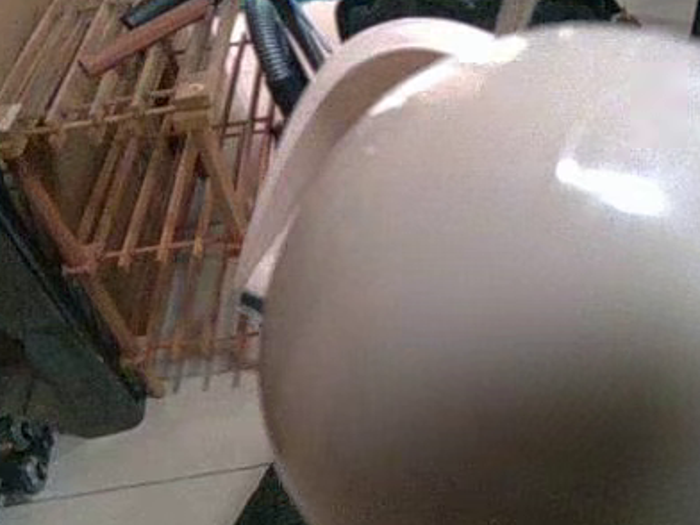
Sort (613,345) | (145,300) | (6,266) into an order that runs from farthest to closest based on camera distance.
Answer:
(145,300) > (6,266) > (613,345)

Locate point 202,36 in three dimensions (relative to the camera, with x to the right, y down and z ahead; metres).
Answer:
(-0.166, -0.258, 0.876)

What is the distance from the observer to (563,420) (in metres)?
0.043

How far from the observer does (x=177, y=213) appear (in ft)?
3.049

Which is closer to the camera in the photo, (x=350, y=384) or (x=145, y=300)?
(x=350, y=384)

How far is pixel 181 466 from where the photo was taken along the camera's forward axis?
0.988 m

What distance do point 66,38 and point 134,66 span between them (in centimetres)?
13.8

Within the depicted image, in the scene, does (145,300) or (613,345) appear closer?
(613,345)

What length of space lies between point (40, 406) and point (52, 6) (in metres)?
0.560

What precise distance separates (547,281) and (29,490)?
3.553ft

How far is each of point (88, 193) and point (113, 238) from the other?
8.4 cm

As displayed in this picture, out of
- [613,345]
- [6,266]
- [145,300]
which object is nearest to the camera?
[613,345]

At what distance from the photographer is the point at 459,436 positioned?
4.5 centimetres

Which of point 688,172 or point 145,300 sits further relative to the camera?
point 145,300

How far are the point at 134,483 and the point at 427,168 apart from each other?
1.024 meters

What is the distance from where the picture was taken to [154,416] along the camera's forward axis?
106.0cm

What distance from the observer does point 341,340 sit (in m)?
0.050

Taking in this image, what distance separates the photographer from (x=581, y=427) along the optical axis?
4.2 cm

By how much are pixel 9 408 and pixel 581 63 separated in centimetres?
121.2

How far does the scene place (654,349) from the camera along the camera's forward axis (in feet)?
0.137

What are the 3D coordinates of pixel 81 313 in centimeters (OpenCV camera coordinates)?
(-32.9, 6.4, 92.9)

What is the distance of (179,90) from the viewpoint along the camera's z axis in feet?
2.525

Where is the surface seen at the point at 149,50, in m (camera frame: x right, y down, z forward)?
(-0.223, -0.236, 0.861)
